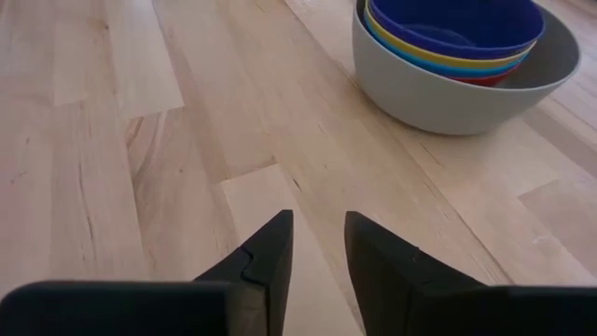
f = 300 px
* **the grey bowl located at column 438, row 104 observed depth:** 20.9 cm
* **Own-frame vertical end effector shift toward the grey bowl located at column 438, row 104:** up
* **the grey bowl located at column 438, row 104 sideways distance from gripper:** 8.7 cm right
